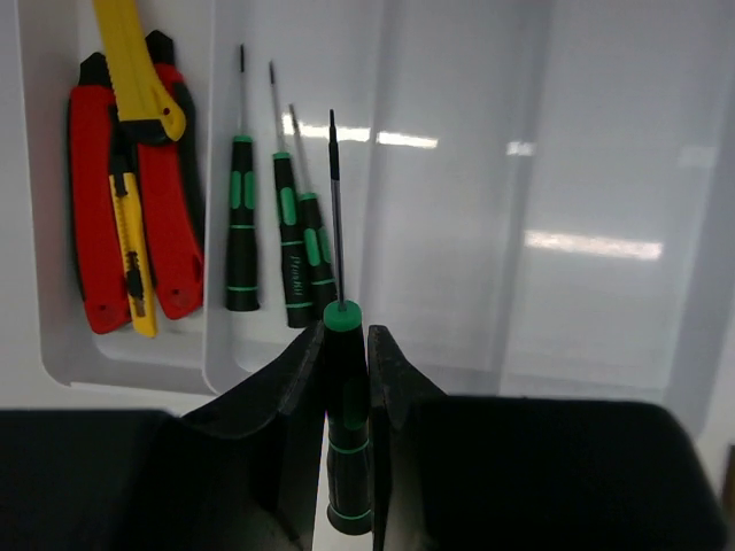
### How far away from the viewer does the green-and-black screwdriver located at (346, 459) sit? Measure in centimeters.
14.2 cm

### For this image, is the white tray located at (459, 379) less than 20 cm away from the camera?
no

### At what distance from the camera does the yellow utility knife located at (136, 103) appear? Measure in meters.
0.229 m

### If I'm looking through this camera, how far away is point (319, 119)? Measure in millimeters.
247 mm

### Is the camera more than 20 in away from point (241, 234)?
no

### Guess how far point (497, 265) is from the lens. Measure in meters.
0.250 m

